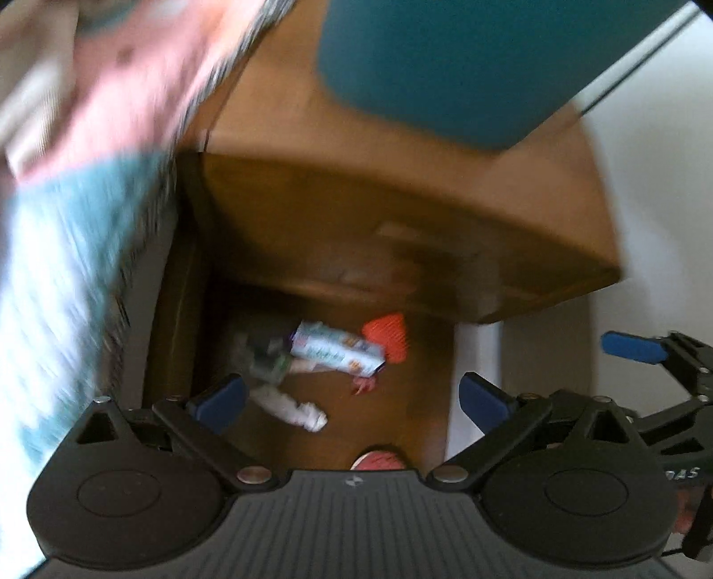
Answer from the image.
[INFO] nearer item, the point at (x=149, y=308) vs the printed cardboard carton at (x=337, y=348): point at (x=149, y=308)
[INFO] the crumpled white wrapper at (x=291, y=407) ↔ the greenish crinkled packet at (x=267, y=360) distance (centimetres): 10
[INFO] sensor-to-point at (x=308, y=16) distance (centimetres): 25
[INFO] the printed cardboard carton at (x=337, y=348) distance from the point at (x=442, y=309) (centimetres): 21
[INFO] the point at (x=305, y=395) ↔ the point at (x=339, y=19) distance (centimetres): 61
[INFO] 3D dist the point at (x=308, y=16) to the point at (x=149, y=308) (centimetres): 35
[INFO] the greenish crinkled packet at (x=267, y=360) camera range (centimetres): 61
